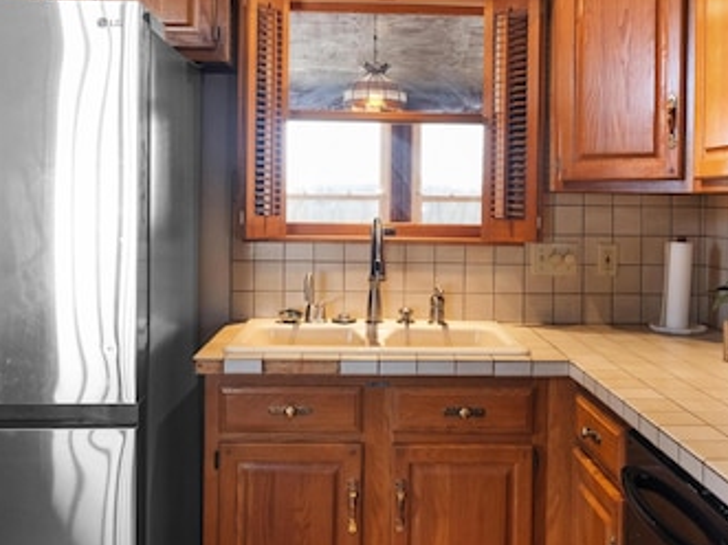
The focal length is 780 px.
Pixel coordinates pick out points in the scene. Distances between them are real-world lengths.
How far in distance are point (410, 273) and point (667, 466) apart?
4.25 ft

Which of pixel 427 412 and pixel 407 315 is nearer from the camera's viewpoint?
pixel 427 412

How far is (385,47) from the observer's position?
2.50 m

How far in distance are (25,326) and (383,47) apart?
1384 mm

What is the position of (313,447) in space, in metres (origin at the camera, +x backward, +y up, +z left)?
(-2.06, -0.45, 0.13)

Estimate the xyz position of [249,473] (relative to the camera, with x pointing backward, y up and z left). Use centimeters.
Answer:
(-206, -52, 29)

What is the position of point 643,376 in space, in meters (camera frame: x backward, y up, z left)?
(-1.82, -0.24, -0.66)

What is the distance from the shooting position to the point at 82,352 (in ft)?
5.91

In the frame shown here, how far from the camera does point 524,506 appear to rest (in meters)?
2.06

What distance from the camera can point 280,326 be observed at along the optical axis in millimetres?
2524

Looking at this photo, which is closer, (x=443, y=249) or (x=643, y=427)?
(x=643, y=427)

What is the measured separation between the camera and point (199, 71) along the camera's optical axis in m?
2.42

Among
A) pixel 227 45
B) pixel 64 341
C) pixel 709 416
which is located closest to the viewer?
pixel 709 416

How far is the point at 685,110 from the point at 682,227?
26.9 inches

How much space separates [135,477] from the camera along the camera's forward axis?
6.07 feet

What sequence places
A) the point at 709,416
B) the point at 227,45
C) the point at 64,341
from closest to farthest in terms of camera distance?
the point at 709,416, the point at 64,341, the point at 227,45

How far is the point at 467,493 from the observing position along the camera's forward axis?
2066 millimetres

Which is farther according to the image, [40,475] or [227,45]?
[227,45]

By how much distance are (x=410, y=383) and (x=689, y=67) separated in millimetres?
1105

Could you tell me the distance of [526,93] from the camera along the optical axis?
239 cm

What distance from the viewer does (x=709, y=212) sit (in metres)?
2.56

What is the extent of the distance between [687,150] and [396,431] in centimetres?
106

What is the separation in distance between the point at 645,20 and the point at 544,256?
32.9 inches
